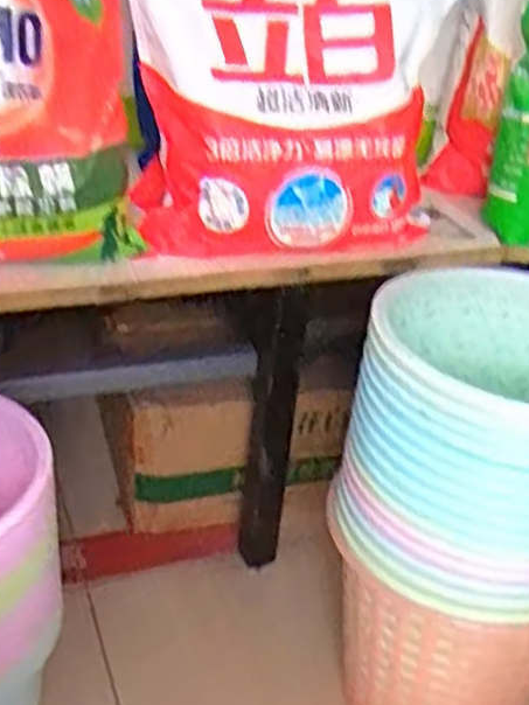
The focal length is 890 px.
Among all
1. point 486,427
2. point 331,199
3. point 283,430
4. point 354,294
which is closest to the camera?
point 486,427

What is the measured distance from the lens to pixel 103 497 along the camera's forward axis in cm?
112.5

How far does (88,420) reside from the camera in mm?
1034

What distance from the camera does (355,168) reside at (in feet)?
2.580

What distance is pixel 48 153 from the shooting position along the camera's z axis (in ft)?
2.369

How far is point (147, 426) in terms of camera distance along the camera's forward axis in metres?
1.054

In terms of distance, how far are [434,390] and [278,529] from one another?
0.473 m

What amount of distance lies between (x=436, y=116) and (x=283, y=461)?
45.4 centimetres

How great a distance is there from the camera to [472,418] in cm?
70.8

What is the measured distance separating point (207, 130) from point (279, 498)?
0.528 meters

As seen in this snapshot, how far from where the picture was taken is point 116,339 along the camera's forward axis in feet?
3.876

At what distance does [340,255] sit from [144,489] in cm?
45.3

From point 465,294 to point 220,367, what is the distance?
28.6 cm

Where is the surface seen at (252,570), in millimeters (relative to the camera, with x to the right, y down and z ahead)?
(-14, 271, 1106)

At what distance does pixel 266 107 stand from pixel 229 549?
617mm

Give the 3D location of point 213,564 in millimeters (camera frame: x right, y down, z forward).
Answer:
(-63, 262, 1105)

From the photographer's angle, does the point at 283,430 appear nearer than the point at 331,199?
No

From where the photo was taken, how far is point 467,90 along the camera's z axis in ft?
3.104

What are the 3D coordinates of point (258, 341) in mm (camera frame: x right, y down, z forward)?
(-6, -12, 1003)

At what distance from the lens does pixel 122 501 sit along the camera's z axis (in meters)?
1.126

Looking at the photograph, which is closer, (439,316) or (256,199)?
(256,199)

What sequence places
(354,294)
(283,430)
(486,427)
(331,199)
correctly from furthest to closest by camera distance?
(283,430) → (354,294) → (331,199) → (486,427)

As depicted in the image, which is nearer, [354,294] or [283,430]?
[354,294]
